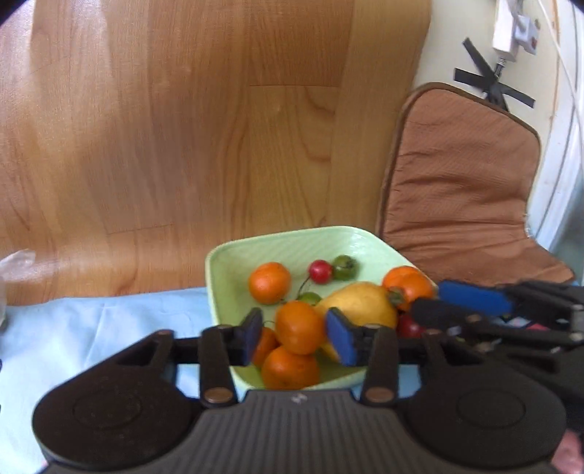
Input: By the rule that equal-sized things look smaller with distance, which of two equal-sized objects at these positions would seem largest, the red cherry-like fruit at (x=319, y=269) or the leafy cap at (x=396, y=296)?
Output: The leafy cap
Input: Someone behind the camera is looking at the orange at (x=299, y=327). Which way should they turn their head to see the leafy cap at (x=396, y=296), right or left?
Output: Right
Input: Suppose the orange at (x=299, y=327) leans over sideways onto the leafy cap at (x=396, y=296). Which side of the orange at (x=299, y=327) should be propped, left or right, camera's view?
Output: Right
